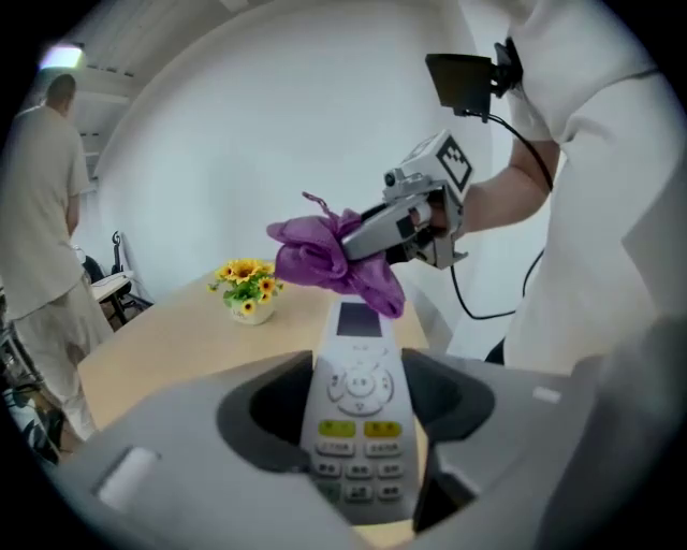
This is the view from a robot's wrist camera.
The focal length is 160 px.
(1) Find out if the cloth at (333,258) is farther than 40 cm from the camera
Return a boolean.
Solution: false
(2) The point at (474,365) is how far from the camera?
Solution: 6.7 cm
(3) For the white remote control at (360,404) and the point at (254,190), which is farther from the camera?
Solution: the point at (254,190)
(4) Between the point at (318,178) and the point at (437,207), which is at greater depth?
Solution: the point at (318,178)
(5) Need depth of the point at (459,366) from the camera.
Solution: 7.0 cm
(6) depth of the point at (322,390)
Solution: 9.0 cm
(7) How far from the camera would you say the point at (402,329) is?
Solution: 36.4 cm
